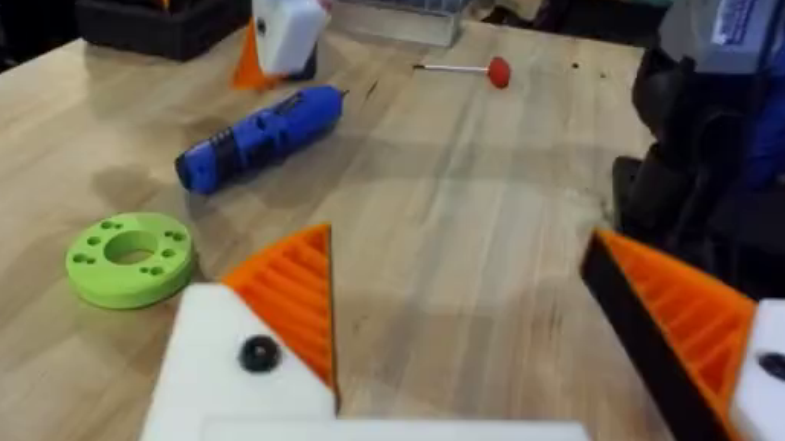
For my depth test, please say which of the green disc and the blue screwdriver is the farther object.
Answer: the blue screwdriver
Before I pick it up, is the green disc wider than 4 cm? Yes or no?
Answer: yes
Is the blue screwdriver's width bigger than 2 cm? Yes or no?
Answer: yes
